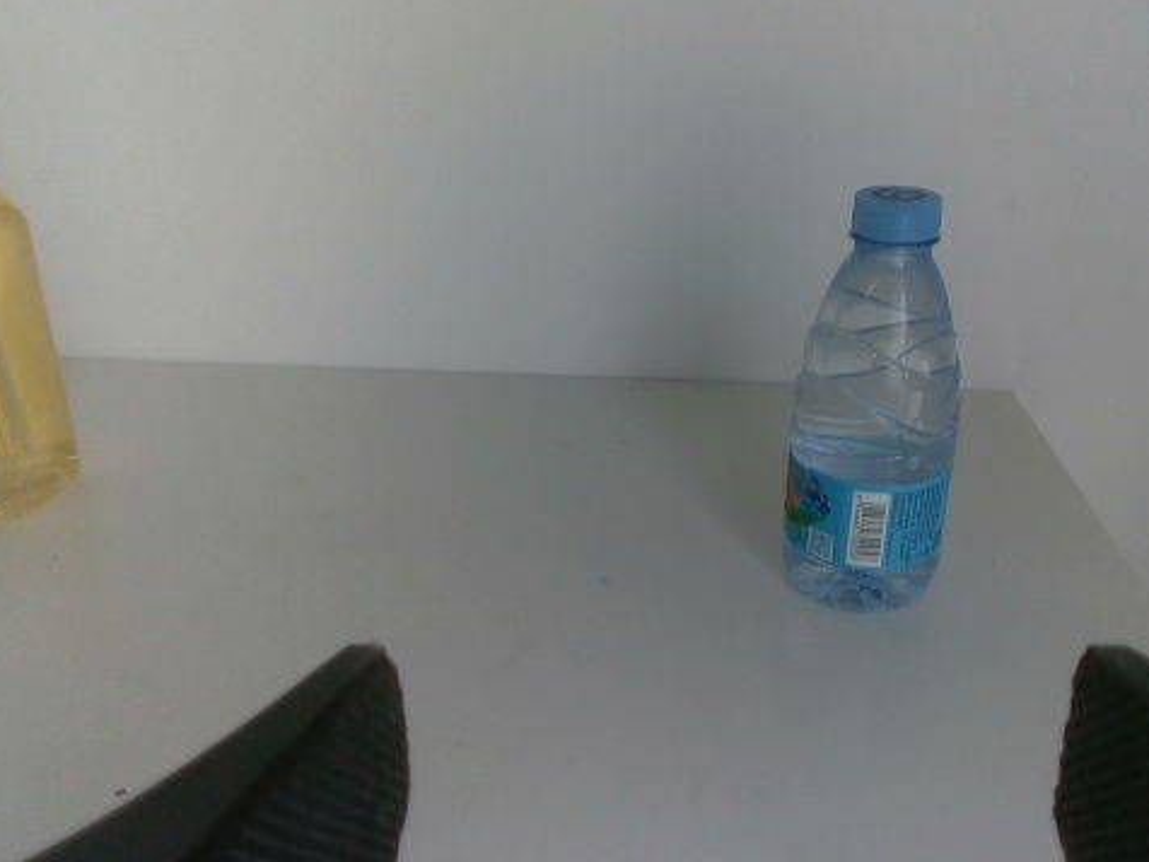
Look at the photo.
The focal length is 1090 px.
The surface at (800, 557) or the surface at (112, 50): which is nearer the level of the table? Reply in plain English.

It's the surface at (800, 557).

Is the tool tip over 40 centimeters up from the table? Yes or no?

No.

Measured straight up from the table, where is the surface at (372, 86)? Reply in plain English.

It's 16.7 centimeters up.

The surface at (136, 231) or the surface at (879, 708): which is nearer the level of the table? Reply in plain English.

The surface at (879, 708) is lower.

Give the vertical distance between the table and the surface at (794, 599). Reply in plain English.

Its height is 0.0 centimeters.

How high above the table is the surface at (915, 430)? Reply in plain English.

It's 8.8 centimeters up.

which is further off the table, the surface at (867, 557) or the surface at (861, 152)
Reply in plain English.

It's the surface at (861, 152).

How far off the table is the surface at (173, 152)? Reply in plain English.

Its height is 12.6 centimeters.

